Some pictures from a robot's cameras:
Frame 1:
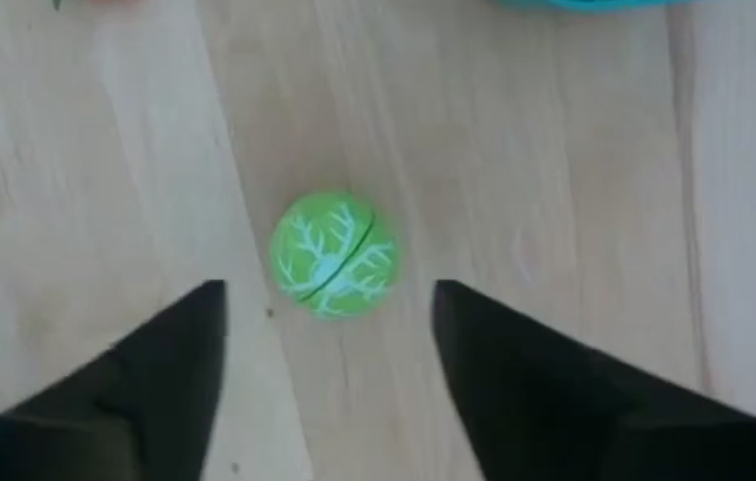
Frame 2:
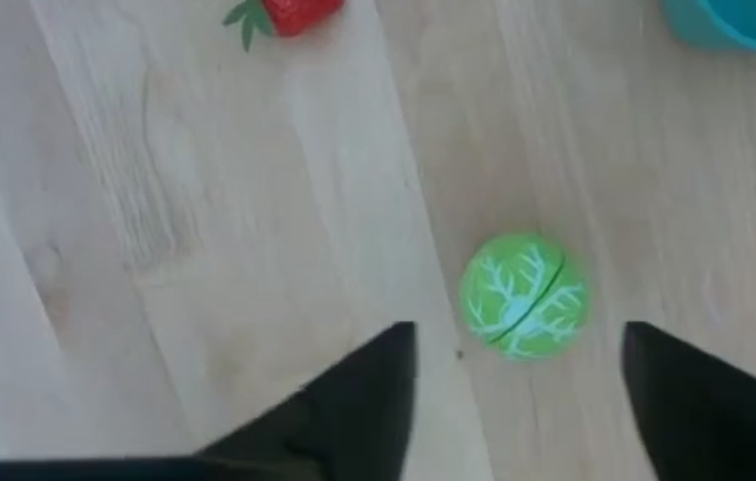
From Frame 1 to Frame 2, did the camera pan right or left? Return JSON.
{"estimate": "left"}
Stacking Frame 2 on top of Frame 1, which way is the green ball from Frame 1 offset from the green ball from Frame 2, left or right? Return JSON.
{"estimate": "left"}
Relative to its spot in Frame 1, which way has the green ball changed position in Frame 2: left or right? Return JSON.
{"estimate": "right"}
